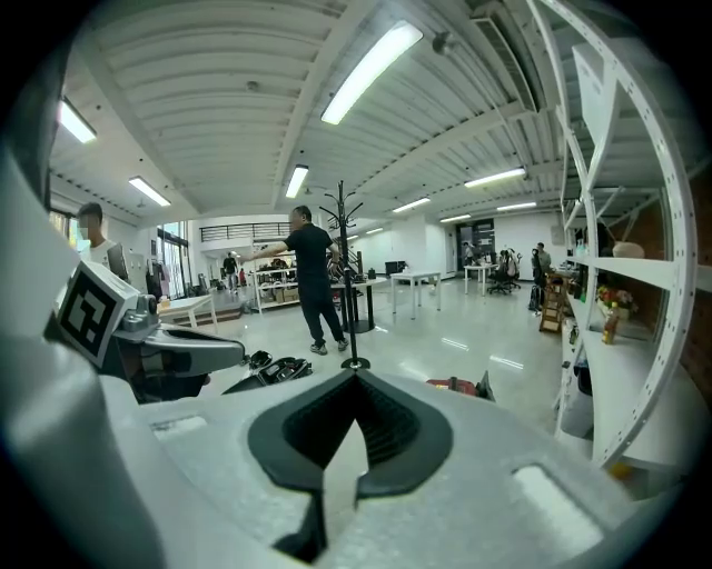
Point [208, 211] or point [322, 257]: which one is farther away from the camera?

point [208, 211]

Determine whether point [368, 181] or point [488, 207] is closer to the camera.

point [368, 181]

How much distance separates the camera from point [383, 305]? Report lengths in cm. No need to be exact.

387 centimetres

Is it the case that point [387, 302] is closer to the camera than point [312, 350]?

no

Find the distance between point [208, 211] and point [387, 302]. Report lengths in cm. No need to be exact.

510 centimetres

